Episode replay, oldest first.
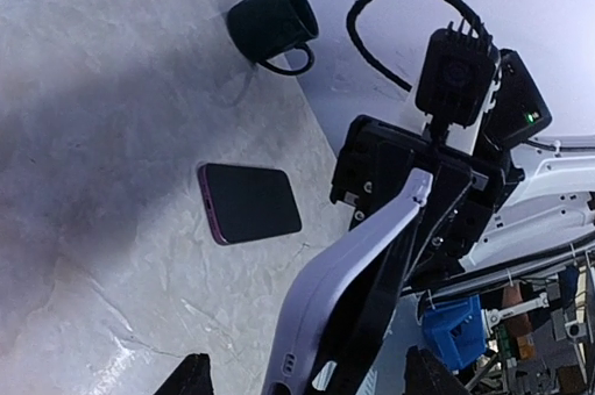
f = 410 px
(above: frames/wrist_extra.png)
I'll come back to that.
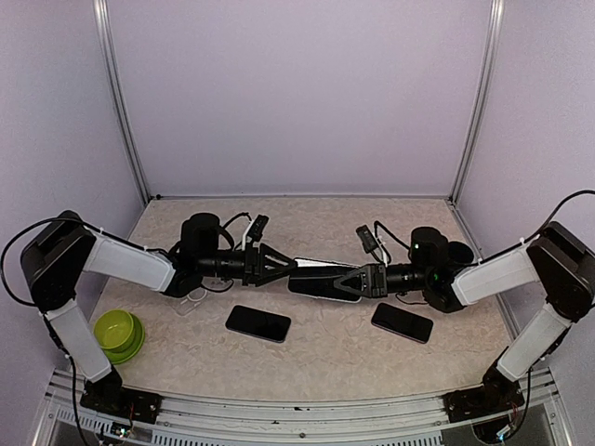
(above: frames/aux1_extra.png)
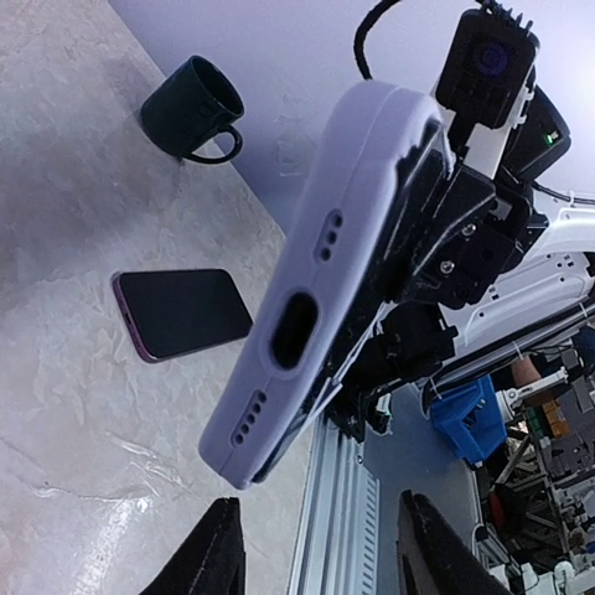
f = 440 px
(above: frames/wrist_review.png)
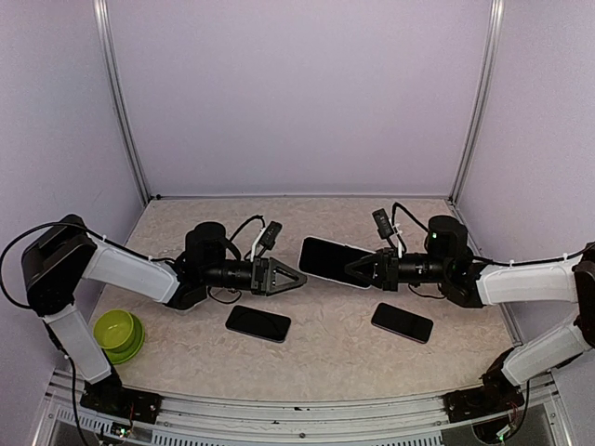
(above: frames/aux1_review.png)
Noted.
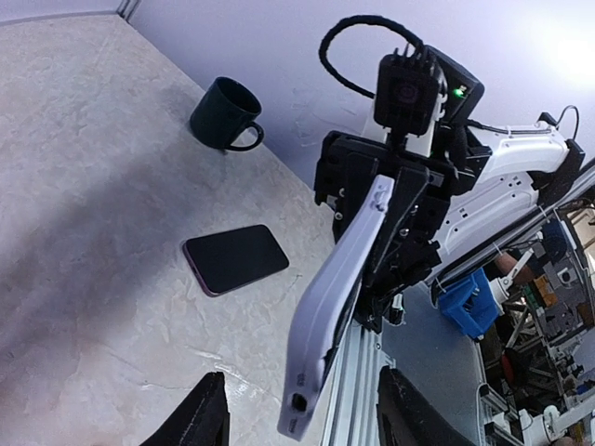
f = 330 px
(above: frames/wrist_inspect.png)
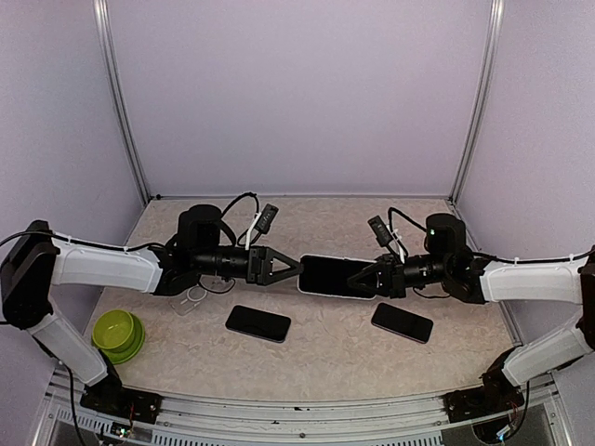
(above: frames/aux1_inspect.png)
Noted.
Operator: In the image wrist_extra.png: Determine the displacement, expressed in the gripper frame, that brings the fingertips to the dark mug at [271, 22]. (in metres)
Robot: left: 0.04 metres; up: 0.04 metres; forward: 0.42 metres
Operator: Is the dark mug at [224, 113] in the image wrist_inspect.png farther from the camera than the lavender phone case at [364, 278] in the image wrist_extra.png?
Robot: yes
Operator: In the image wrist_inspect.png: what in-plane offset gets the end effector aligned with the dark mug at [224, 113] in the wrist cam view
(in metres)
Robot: left: 0.11 metres; up: 0.03 metres
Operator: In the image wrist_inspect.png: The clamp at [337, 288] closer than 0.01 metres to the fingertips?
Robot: no
